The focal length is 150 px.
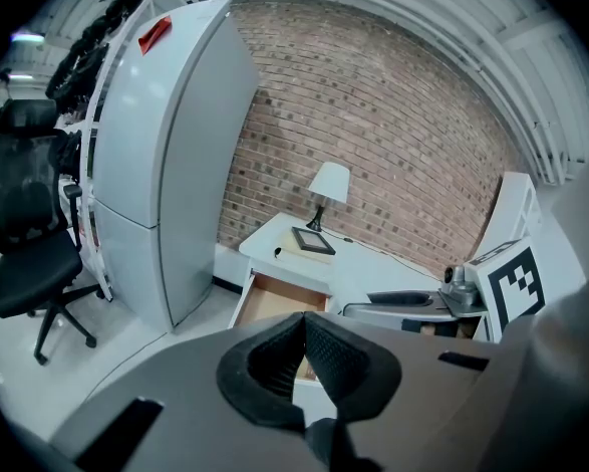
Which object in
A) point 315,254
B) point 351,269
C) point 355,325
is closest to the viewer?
point 355,325

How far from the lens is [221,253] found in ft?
3.562

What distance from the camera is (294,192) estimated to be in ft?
3.064

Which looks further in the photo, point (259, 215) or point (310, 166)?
point (259, 215)

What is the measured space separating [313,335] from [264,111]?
1101 mm

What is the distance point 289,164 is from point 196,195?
1.816 ft

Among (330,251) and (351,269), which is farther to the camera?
(351,269)

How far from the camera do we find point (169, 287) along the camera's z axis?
1.969 ft

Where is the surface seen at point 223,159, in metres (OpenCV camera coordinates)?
(-0.387, -0.419, 0.737)

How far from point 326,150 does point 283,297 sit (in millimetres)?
845

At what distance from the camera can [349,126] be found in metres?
0.772

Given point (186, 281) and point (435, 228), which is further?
point (435, 228)

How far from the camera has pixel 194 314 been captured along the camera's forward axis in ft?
2.765

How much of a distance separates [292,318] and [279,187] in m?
0.917

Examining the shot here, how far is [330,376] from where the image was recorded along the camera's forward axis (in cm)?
7.1

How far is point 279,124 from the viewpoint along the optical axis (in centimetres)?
80.3

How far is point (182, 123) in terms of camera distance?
14.84 inches

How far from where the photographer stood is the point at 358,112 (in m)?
0.737

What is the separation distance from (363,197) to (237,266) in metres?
1.030

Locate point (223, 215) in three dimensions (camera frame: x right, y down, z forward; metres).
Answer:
(-0.505, -0.148, 1.017)

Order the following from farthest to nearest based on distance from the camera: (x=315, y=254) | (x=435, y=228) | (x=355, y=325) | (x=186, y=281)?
(x=435, y=228) → (x=186, y=281) → (x=315, y=254) → (x=355, y=325)

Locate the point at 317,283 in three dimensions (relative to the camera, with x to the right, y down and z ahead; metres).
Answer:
(0.076, 0.157, 0.480)

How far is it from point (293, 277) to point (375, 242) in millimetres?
781
